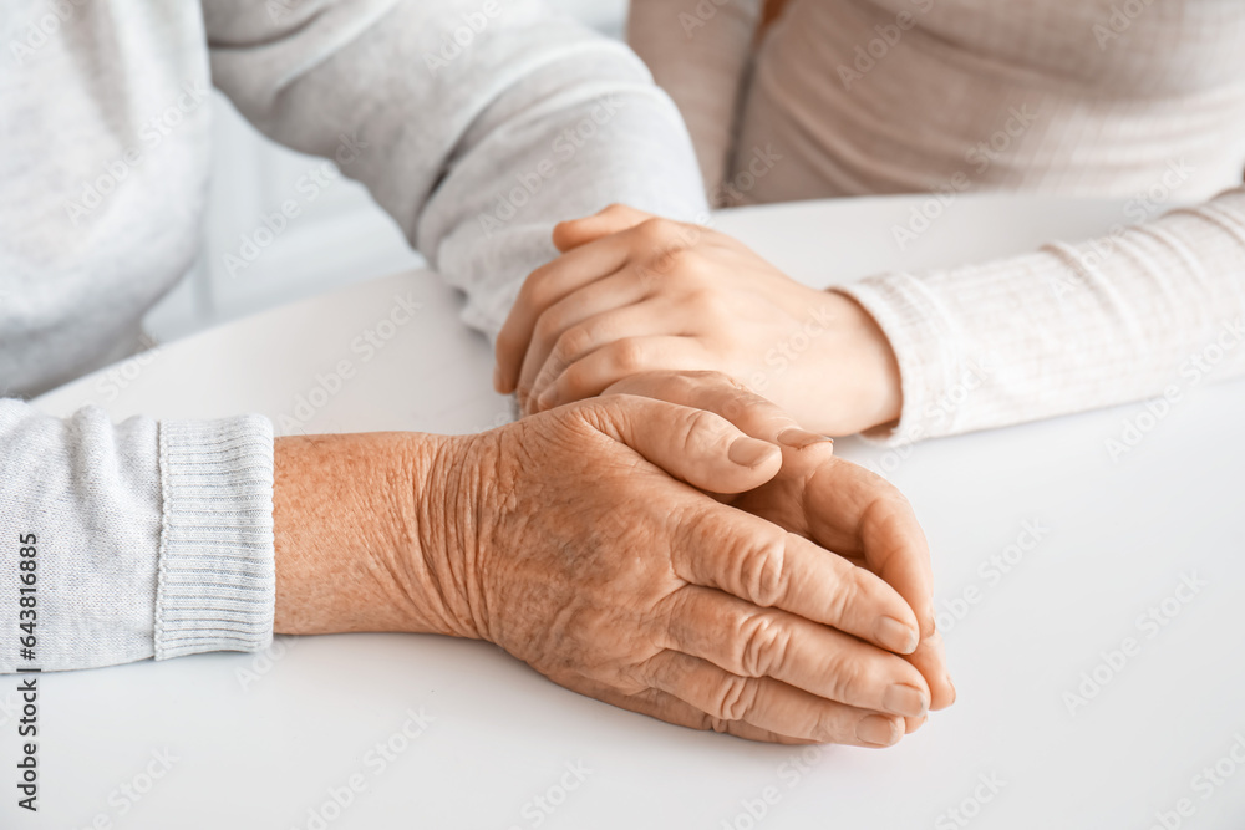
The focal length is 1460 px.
Q1. how long is the ribbed knit cuff at (216, 538) actually, not in the image
[A] 80 millimeters
[B] 44 millimeters
A1. [A]

Q2. For this image, determine the depth of the ribbed knit cuff at (216, 538).
[A] 317 millimeters
[B] 122 millimeters
[C] 510 millimeters
[D] 197 millimeters
A2. [C]

